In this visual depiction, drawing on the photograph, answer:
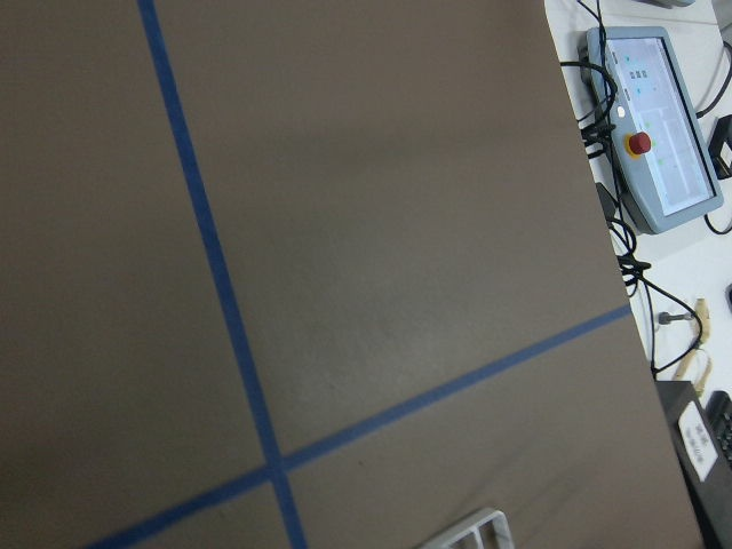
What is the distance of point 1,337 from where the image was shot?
26.4 cm

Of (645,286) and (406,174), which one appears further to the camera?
(645,286)

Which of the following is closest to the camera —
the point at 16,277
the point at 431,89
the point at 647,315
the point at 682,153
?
the point at 16,277

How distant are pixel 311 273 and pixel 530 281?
213 millimetres

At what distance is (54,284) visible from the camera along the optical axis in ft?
0.916

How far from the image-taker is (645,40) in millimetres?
794

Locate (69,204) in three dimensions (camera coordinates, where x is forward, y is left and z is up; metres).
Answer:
(0.289, 0.163, 0.038)

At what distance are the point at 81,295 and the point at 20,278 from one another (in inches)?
1.17

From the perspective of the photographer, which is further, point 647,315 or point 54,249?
point 647,315

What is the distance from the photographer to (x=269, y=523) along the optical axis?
0.317 metres

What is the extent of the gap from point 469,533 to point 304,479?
0.136 meters

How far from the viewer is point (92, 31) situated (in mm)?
309

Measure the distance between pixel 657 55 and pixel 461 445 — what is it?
71.6cm

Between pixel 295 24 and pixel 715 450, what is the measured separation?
67.1 cm

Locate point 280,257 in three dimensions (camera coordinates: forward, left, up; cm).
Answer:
(34.9, 5.7, 1.0)

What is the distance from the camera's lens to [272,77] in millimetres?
368

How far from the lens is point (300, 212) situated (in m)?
0.362

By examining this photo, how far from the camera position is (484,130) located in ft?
1.538

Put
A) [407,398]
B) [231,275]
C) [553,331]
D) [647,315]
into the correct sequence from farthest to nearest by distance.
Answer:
[647,315] > [553,331] > [407,398] > [231,275]

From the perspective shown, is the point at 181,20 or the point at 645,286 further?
the point at 645,286

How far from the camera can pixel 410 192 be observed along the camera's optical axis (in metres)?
0.414

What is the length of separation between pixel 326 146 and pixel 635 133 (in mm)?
531

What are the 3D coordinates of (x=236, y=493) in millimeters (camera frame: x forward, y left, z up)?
(310, 77, -129)
